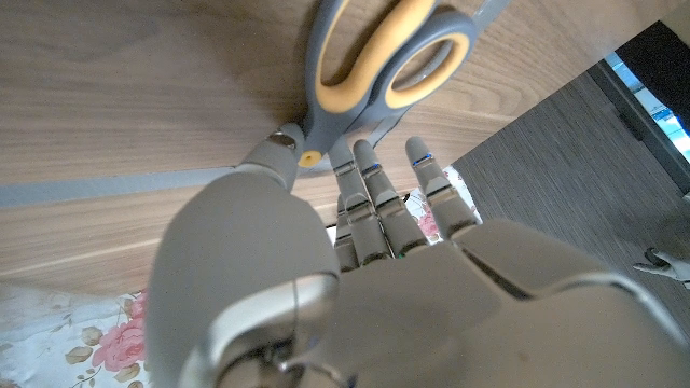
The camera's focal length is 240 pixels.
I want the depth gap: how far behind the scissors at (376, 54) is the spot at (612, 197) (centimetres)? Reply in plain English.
By about 92.1 centimeters.

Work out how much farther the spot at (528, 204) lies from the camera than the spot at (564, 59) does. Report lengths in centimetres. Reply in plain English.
I'd say 102.3 centimeters.

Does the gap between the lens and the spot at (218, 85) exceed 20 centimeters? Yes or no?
no

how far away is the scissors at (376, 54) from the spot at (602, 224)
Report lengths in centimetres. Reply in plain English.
148.9 centimeters

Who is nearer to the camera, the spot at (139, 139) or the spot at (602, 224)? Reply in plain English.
The spot at (139, 139) is in front.

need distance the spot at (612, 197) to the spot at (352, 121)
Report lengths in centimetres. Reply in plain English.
Just about 146.8 centimeters.

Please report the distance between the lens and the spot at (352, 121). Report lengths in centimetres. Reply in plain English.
13.1 centimeters.

